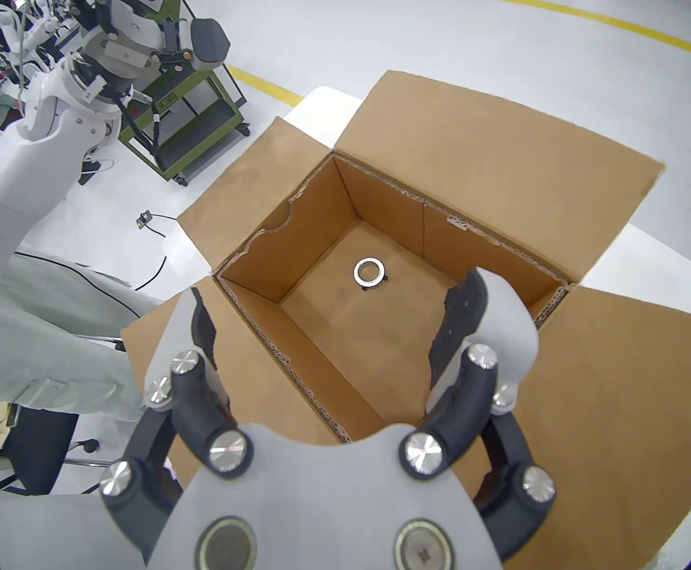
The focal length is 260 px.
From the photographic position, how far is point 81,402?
593mm

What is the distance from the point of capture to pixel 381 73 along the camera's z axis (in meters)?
1.50

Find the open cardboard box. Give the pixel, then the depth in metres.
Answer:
[486, 178], 0.241 metres

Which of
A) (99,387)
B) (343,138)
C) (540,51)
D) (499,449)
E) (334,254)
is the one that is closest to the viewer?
(499,449)

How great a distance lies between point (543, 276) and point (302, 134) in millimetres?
341

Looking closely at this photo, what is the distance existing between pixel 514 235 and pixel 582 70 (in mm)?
1656

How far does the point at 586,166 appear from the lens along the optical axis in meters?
0.20

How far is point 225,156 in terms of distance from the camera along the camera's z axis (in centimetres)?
166.6

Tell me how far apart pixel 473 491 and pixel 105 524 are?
1.492 ft

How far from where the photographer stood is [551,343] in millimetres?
184

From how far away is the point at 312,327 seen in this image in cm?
42.7

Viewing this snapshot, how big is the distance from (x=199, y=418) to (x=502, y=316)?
9.6 centimetres

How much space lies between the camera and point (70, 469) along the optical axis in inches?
44.75

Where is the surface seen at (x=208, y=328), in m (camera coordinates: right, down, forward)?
(-0.052, 0.022, 0.103)

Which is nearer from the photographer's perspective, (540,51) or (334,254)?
(334,254)

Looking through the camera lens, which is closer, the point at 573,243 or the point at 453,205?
the point at 573,243

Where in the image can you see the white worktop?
(639, 252)

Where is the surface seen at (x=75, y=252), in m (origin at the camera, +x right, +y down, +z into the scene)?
(-1.854, -0.160, 1.729)

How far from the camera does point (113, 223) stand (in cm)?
172.5
